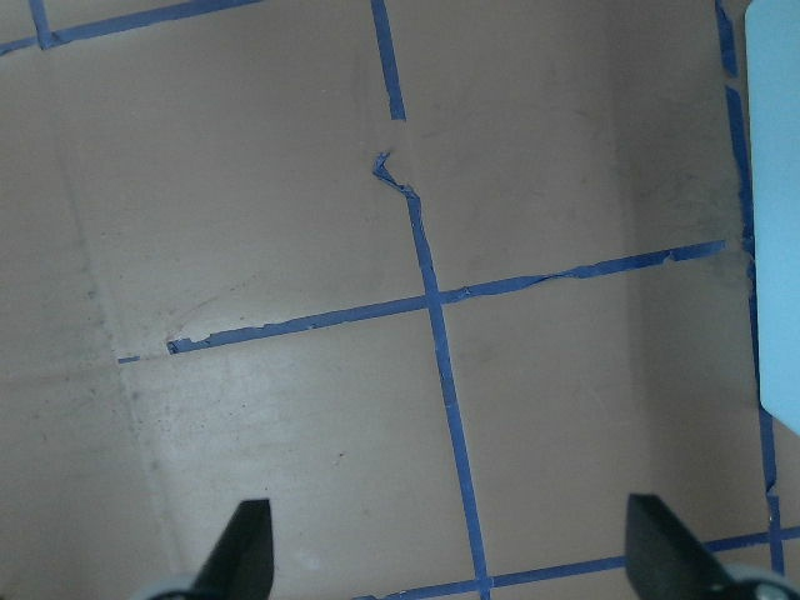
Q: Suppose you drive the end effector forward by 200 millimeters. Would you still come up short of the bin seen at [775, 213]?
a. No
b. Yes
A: b.
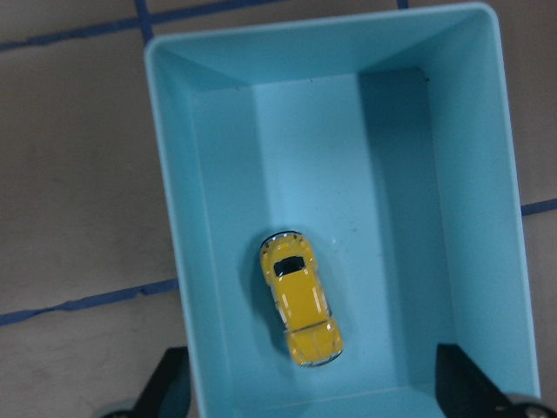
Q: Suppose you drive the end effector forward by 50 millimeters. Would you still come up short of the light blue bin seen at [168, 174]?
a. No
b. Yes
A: b.
